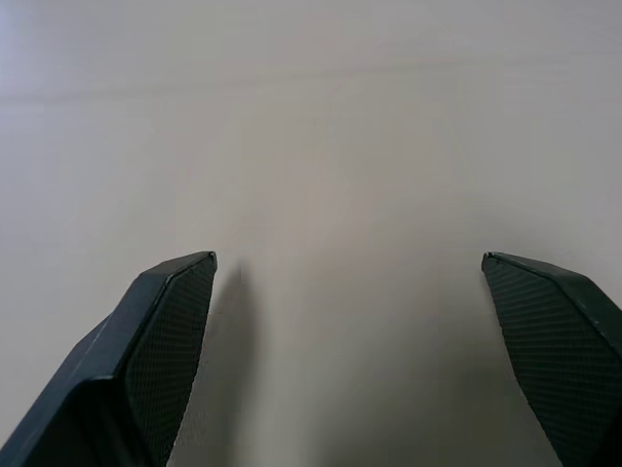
measured depth of the spot at (505, 352): 9.7cm
closer to viewer the spot at (260, 436) vs the spot at (597, 340): The spot at (597, 340)
the spot at (236, 353) depth value: 10.1cm
depth reading for the spot at (613, 372): 6.0cm
the spot at (184, 259) to the spot at (260, 436) straight line: 4.3cm
depth at the spot at (184, 259): 9.0cm
